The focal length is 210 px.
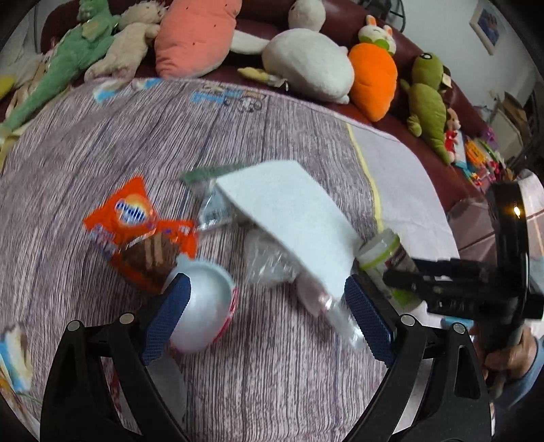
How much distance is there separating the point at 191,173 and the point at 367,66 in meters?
0.773

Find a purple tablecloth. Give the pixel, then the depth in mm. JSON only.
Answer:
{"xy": [272, 374], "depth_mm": 137}

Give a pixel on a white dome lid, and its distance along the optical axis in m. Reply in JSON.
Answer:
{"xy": [201, 306], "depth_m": 0.136}

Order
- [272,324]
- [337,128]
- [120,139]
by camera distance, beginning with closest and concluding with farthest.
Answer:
[272,324], [120,139], [337,128]

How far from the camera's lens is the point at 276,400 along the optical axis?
4.89 inches

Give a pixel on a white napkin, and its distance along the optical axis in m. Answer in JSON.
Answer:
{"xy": [292, 217], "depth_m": 0.163}

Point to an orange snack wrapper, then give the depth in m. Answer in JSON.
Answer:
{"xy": [139, 227], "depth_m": 0.124}

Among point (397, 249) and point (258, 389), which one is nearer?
point (258, 389)

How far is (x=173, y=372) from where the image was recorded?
0.115 metres

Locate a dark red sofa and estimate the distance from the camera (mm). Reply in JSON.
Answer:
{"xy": [442, 177], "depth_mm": 589}

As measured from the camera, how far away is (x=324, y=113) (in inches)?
14.41

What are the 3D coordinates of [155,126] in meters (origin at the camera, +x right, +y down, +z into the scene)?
(-0.155, -0.133, 0.240)

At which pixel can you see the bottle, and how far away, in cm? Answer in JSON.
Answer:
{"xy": [384, 258], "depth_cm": 17.7}

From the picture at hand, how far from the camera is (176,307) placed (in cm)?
9.0

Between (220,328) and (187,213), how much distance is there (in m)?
0.111

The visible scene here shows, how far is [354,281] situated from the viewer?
0.099 m

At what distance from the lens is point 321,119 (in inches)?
13.71

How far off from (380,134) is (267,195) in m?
0.384

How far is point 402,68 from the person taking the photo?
0.615m

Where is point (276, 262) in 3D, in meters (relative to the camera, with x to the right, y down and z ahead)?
(0.007, 0.028, 0.140)

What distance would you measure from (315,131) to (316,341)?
0.307 meters

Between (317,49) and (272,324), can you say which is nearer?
(272,324)

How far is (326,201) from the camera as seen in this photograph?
22.8cm
